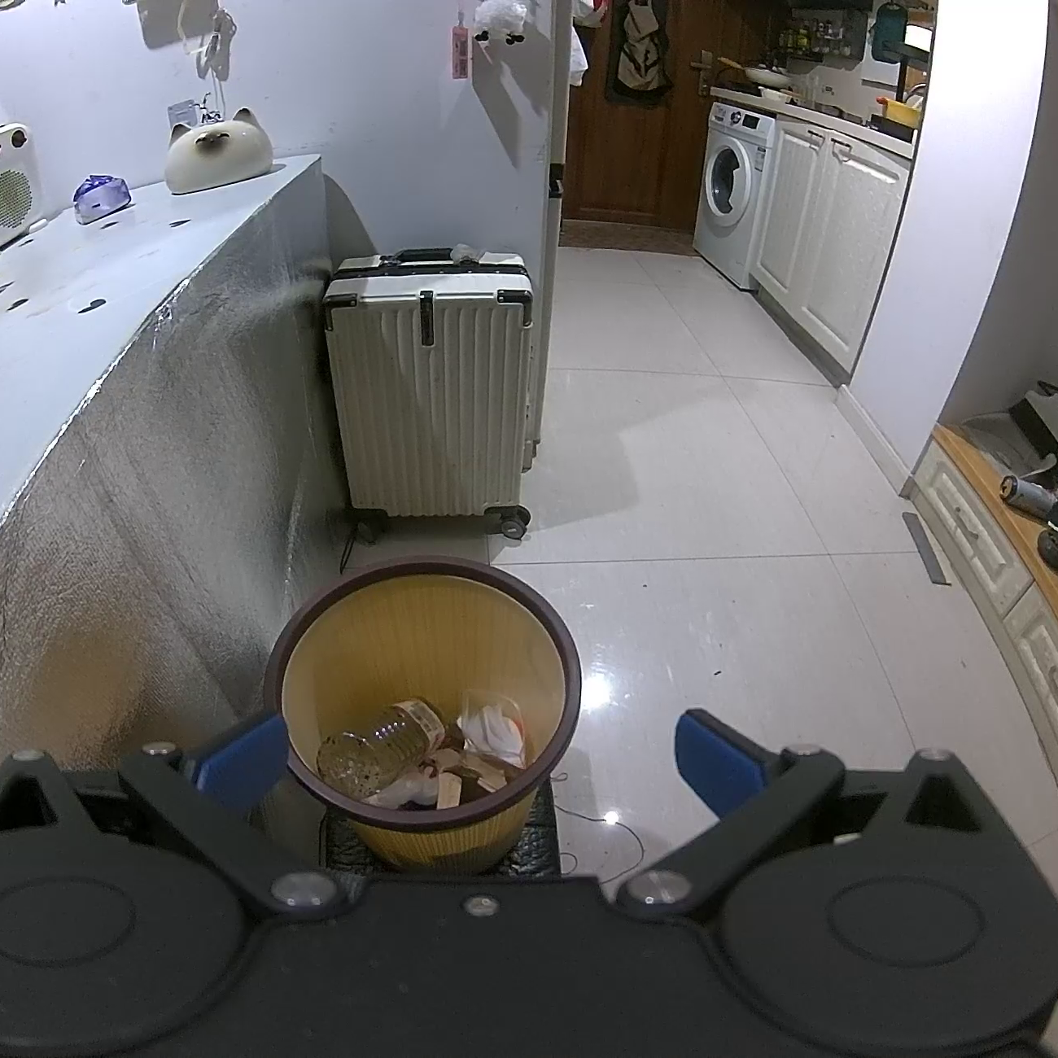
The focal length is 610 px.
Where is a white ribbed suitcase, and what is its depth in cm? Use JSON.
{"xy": [430, 339], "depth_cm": 93.2}
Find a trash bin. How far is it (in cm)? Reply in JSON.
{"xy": [434, 630], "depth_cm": 58.6}
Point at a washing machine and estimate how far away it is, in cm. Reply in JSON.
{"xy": [741, 137], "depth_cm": 192.9}
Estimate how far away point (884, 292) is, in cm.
135.3
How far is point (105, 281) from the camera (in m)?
0.459
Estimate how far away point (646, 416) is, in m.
1.579
